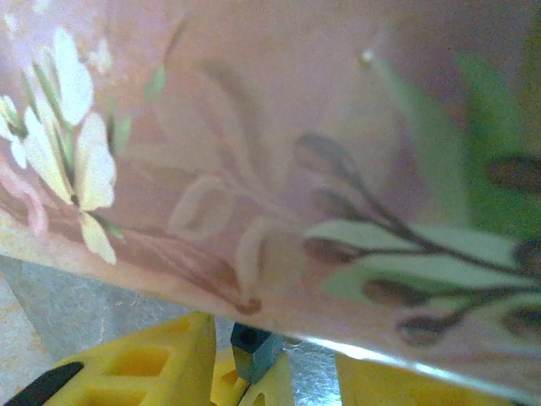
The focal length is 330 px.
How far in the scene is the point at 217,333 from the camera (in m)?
0.202

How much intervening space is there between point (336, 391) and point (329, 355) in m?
0.022

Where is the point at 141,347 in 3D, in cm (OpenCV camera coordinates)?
(-2.8, 3.1, 7.0)

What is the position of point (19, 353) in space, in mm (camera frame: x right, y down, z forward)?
(-399, 240, 515)

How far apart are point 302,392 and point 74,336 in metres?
0.305

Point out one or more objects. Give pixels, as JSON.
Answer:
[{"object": "pink box", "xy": [279, 144]}]

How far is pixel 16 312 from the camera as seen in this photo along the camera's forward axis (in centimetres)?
51.9

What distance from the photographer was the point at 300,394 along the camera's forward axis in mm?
179

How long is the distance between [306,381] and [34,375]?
0.564 metres

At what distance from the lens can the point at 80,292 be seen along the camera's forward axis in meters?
0.304

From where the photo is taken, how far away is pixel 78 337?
1.181 ft

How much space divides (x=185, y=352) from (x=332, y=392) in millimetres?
127

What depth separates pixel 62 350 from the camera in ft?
1.364

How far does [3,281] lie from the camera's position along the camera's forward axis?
509 mm

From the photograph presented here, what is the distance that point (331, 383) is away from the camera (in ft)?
0.537
